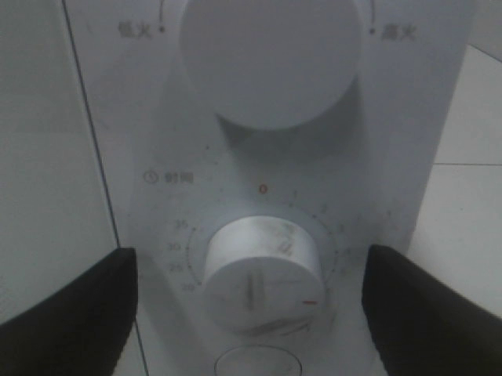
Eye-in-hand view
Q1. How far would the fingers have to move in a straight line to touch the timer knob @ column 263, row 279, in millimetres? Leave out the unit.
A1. 9

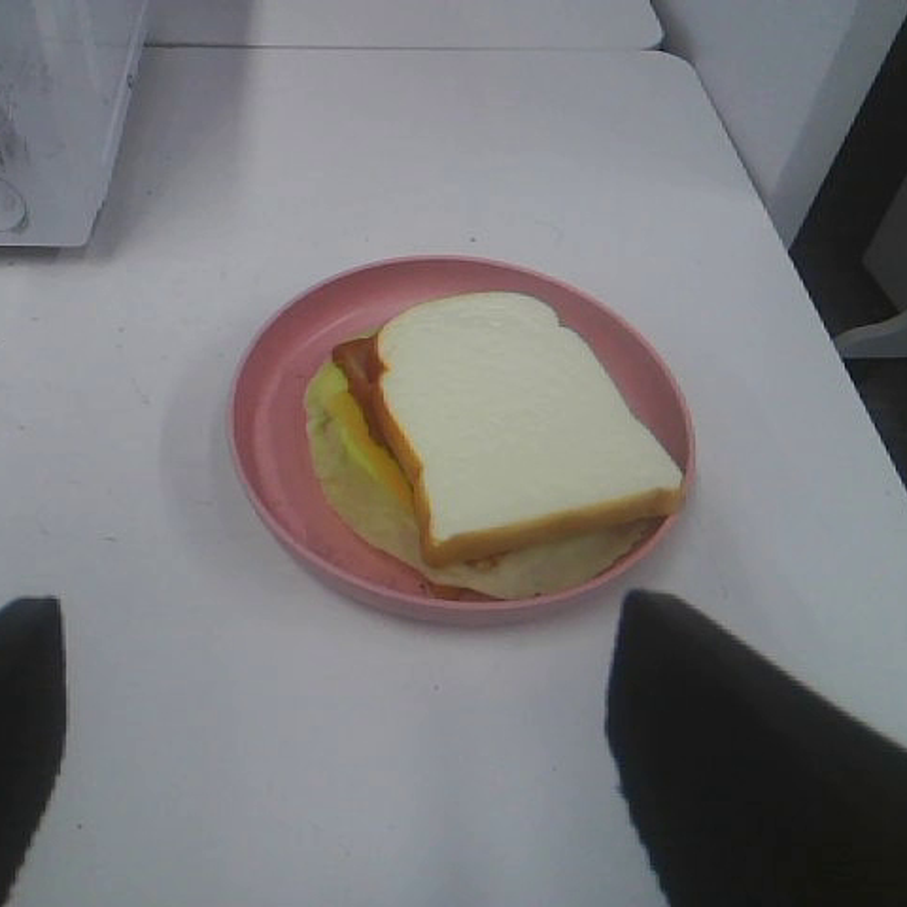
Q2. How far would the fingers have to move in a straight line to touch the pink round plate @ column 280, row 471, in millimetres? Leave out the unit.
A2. 316

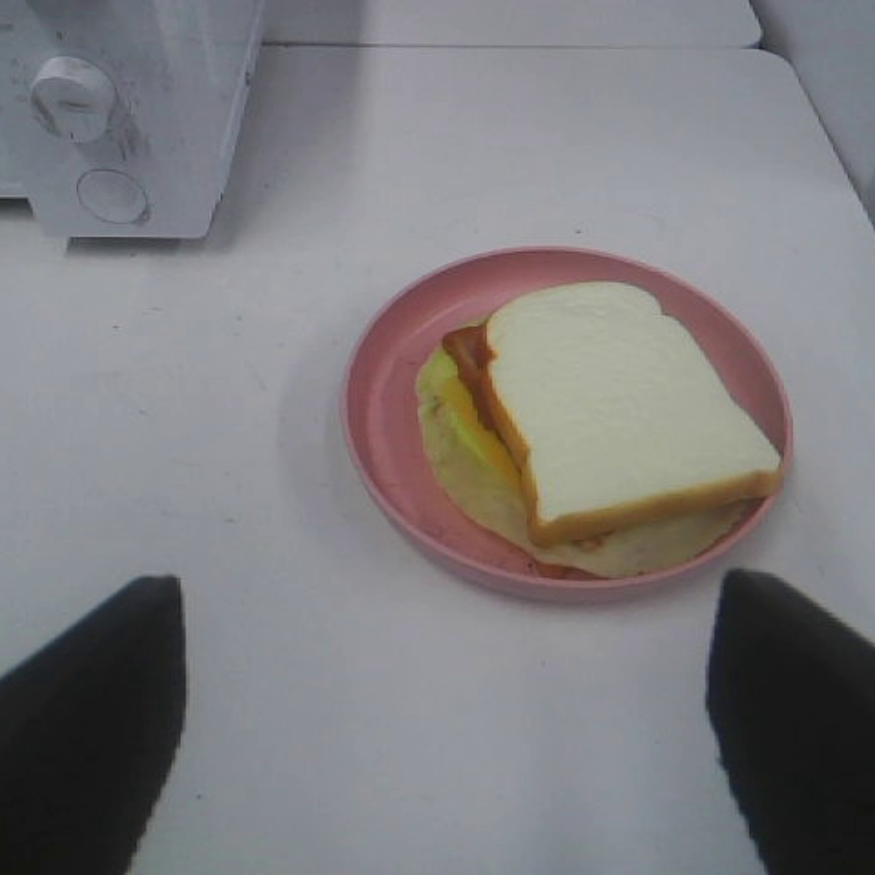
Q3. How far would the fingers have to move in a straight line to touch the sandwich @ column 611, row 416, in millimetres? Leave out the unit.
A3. 284

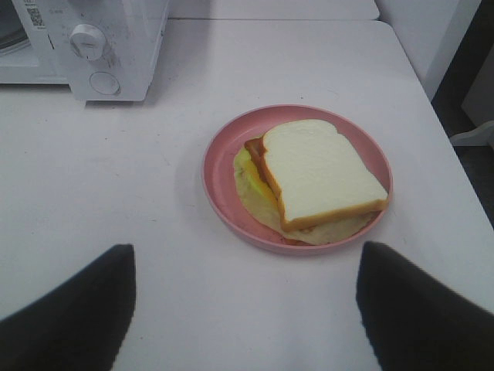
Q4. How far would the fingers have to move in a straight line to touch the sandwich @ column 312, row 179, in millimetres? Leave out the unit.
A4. 280

